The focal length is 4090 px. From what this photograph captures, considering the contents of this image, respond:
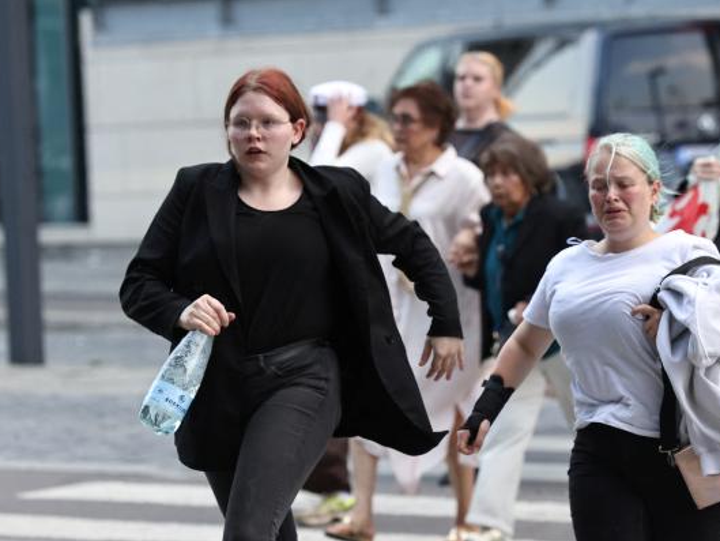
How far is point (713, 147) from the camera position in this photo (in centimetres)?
3003

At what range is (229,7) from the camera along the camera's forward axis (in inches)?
1978

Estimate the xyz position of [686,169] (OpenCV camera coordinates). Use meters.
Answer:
(2.35, -0.72, 29.35)

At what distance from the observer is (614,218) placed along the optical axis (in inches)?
392

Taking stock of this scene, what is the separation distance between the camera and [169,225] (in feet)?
34.9

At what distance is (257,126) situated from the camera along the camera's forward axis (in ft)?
34.6

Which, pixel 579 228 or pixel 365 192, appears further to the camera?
pixel 579 228

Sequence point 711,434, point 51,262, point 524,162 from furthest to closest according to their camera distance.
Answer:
point 51,262 > point 524,162 > point 711,434

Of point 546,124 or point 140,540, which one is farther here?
point 546,124

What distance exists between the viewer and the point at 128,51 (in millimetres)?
51250

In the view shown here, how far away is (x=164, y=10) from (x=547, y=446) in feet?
102

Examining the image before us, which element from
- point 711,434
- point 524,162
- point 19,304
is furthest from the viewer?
point 19,304

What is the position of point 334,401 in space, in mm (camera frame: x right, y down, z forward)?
(-68, 342, 10687)

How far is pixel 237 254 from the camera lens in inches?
408

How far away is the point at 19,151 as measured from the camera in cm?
2711

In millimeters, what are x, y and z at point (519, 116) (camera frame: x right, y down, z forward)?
(1197, -1156, 30721)

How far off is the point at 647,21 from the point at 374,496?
13518mm

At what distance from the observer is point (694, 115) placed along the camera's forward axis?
1205 inches

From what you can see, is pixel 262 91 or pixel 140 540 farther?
pixel 140 540

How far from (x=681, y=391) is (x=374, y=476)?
6.08 meters

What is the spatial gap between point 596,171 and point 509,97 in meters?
20.9

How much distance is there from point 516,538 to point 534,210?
1.38m

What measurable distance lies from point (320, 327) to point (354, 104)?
6221mm
